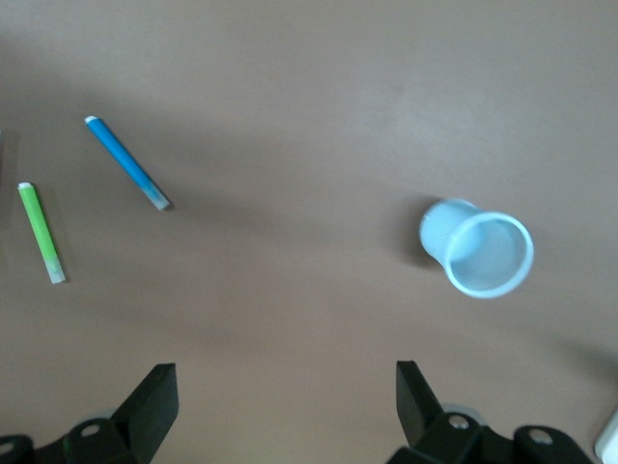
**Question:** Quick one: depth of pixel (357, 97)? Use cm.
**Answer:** 42.7 centimeters

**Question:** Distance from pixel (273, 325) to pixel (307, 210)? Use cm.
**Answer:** 16.6 centimeters

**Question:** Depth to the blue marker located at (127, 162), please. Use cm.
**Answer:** 44.1 centimeters

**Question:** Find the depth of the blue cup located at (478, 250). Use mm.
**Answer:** 465 millimeters

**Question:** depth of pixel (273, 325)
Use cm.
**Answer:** 50.9 centimeters

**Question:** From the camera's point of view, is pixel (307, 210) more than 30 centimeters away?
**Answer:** yes

